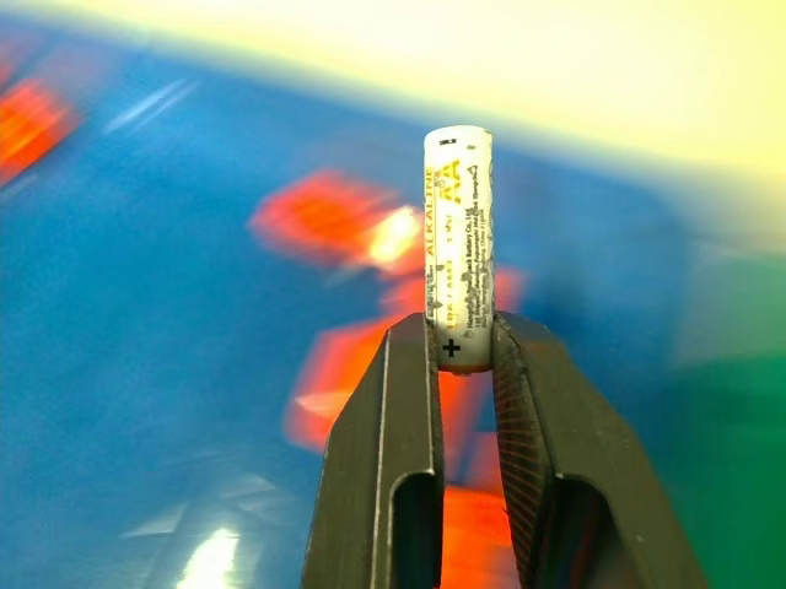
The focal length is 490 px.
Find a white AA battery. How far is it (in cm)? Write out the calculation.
Pixel: (459, 160)
Endpoints: (456, 127), (461, 372)
Size in the image = sqrt((461 - 456)^2 + (372 - 127)^2) = 245 px
Real size ≈ 4.9 cm
Depth = focal length * real size / size in the image = 490 * 4.9 / 245 = 9.8 cm
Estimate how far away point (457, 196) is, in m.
0.096
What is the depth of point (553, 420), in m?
0.065
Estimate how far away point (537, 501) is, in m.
0.063
